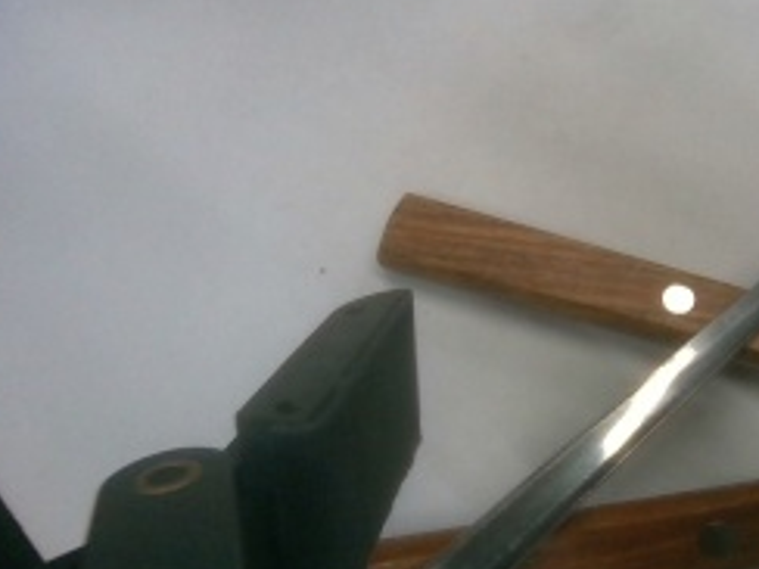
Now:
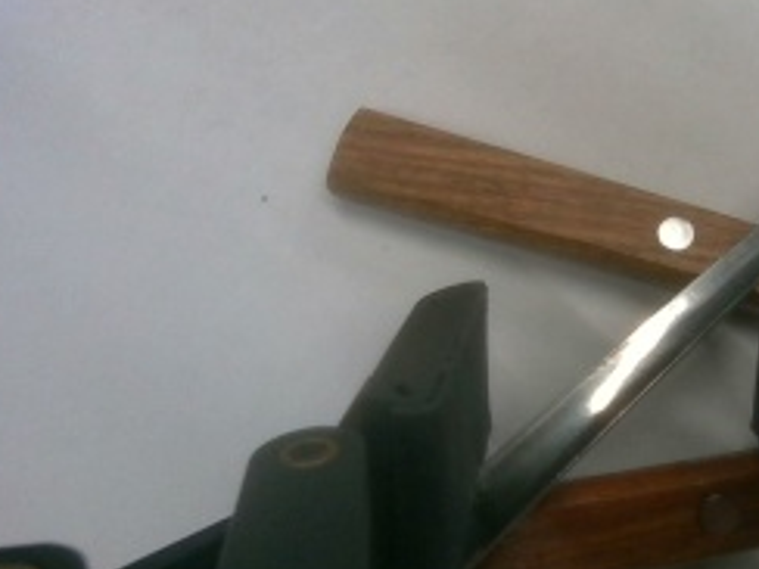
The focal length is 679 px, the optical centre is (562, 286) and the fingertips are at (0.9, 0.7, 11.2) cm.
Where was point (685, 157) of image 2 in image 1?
[688, 231]
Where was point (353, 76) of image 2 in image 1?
[399, 166]
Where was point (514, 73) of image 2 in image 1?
[538, 160]
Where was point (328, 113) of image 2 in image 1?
[378, 199]
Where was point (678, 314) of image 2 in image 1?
[680, 367]
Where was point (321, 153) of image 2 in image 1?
[373, 233]
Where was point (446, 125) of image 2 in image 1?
[479, 208]
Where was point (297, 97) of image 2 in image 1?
[351, 184]
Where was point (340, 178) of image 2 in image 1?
[389, 253]
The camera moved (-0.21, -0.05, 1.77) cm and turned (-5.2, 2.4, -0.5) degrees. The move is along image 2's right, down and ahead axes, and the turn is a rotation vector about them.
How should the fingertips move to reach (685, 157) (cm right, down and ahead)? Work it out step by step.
Same point in image 1: (688, 231)
Lens distortion: small
Without the rotation = (688, 231) rotated by (5.2, -2.4, 0.5) degrees = (661, 170)
Disparity in x = 661 - 685 = -24 px
Pixels from centre = 661 - 562 = 99 px
Depth = (focal length * move right - pixels from centre * move ahead) / disparity = (679 * (-0.21) - 99 * 1.77) / (-24) = (-142.59 - 175.23) / (-24) = -317.82 / (-24) = 13.2 cm
Right of the camera = (x - centre x) * depth / focal length = (685 - 562) * 13.2 / 679 = 2.4 cm
Down from the camera = (y - centre y) * depth / focal length = (157 - 286) * 13.2 / 679 = -2.5 cm
Offset = (right, down, depth) - fingertips = (2.4, -2.5, 13.2) - (0.9, 0.7, 11.2) = (1.5, -3.2, 2.0) cm
If I closed now, would that point be between the fingertips? no
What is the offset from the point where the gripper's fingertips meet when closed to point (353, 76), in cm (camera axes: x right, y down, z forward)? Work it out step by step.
Same point in image 1: (399, 166)
Lens distortion: small
Without the rotation = (399, 166) rotated by (5.2, -2.4, 0.5) degrees = (366, 98)
Disparity in y = 98 - 76 = 22 px
Pixels from centre = 98 - 286 = -188 px
Depth = (focal length * move down - pixels from centre * move ahead) / disparity = (679 * (-0.05) - (-188) * 1.77) / 22 = (-33.95 - (-332.76)) / 22 = 298.81 / 22 = 13.6 cm
Right of the camera = (x - centre x) * depth / focal length = (353 - 562) * 13.6 / 679 = -4.2 cm
Down from the camera = (y - centre y) * depth / focal length = (76 - 286) * 13.6 / 679 = -4.2 cm
Offset = (right, down, depth) - fingertips = (-4.2, -4.2, 13.6) - (0.9, 0.7, 11.2) = (-5.1, -4.9, 2.4) cm
If I closed now, would that point be between the fingertips? no
